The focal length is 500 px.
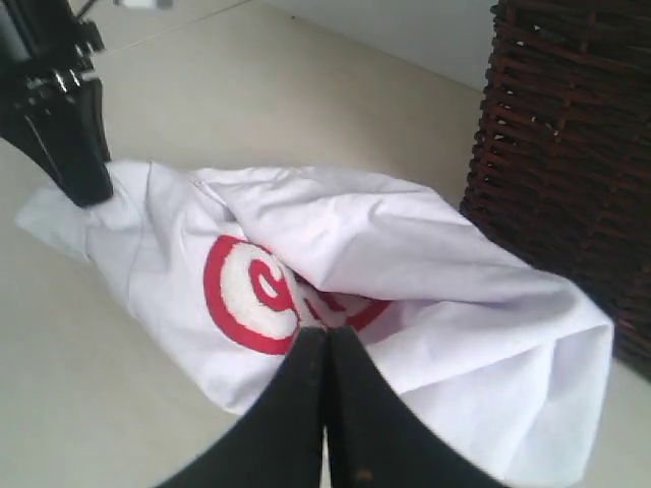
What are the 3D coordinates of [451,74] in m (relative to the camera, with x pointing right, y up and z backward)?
(0.166, 0.194, -0.656)

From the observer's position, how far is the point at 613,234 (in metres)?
0.32

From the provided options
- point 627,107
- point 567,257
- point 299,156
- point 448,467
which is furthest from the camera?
point 299,156

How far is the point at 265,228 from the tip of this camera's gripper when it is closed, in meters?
0.20

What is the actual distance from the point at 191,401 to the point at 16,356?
15.3cm

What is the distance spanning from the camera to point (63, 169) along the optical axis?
292 mm

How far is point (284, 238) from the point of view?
1.038ft

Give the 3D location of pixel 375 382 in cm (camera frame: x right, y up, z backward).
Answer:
(0.9, -2.8, -9.0)

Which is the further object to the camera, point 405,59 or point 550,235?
point 405,59

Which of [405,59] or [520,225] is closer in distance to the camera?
[520,225]

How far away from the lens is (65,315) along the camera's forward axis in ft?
1.39

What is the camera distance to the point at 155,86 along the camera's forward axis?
0.69m

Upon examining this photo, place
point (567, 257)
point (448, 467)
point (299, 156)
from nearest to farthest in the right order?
point (448, 467)
point (567, 257)
point (299, 156)

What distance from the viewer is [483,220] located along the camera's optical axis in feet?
1.36

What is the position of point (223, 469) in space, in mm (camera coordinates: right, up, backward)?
(-13, -31, -64)

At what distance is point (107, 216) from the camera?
314mm

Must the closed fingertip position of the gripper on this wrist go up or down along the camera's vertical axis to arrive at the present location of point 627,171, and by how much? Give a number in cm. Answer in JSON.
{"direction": "up", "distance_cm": 6.1}

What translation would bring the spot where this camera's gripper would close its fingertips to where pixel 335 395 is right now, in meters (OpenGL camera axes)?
(0.003, 0.001, 0.029)

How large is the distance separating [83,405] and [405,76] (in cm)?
52.5

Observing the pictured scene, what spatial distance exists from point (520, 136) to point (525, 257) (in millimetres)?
106

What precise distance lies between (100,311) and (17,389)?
8.0cm

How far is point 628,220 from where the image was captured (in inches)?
11.88

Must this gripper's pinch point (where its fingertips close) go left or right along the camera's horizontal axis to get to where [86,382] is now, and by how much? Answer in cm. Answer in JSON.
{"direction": "left", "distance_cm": 17.7}

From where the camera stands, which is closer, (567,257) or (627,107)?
(627,107)

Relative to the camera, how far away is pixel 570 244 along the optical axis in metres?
0.35

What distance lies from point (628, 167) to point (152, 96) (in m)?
0.57

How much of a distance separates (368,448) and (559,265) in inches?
13.49
